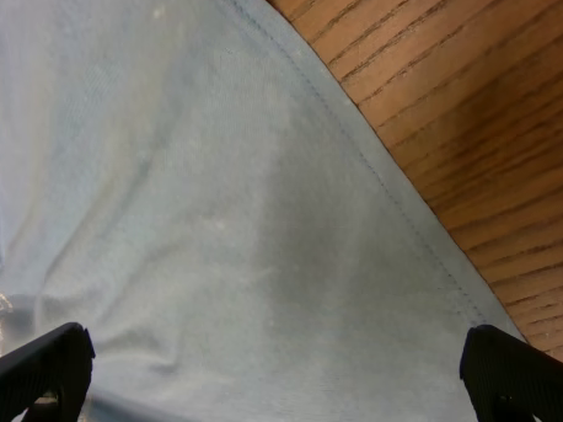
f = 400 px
What lateral offset do the fingertips have to make up to be aligned with the grey cloth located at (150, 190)?
(1) 6.3 cm to the right
(2) 6.3 cm to the left
Answer: 2
Is the gripper going to be short of the grey cloth even after moving 7 cm in the direction it points?
(1) No
(2) Yes
Answer: 2
